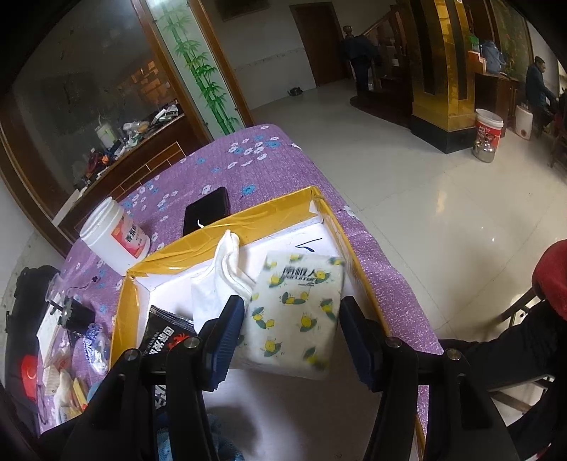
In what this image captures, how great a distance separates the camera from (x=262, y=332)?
0.103 metres

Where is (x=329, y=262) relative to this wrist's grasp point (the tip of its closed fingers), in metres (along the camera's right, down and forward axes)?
(0.021, -0.026, -0.010)

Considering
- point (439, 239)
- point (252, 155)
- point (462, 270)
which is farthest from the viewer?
point (439, 239)

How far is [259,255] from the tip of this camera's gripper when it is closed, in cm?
8.1

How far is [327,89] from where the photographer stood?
3339 millimetres

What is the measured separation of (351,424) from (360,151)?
189.3 cm

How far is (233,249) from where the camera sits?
7.20 inches

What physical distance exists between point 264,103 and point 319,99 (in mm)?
1211

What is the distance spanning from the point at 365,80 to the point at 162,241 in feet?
10.346

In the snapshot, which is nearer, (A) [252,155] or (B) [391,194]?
(A) [252,155]

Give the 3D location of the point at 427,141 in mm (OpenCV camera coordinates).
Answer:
(1236, -915, 1504)

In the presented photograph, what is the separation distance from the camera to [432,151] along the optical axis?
142.3 centimetres

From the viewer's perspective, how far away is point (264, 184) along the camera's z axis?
0.989ft

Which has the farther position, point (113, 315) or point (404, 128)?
point (404, 128)

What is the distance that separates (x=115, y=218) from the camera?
245 millimetres

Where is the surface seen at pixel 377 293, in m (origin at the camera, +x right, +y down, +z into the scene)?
(0.069, 0.039, 0.158)

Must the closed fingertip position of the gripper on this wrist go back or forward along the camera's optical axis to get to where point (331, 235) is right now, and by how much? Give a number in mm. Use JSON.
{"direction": "forward", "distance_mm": 54}

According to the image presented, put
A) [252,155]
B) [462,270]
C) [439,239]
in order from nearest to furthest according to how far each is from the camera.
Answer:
1. [252,155]
2. [462,270]
3. [439,239]

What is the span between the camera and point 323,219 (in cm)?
19.5

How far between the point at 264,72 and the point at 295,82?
0.664 m

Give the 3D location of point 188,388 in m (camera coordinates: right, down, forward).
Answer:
(-0.030, 0.043, 0.050)

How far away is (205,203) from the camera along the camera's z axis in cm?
32.1

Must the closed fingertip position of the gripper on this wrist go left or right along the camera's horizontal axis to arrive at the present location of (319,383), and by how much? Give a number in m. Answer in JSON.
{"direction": "right", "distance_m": 0.019}

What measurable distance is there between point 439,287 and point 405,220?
17.42 inches

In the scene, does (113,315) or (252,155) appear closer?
(113,315)

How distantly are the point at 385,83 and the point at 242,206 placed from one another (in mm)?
3015

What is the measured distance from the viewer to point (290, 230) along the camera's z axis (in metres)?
0.207
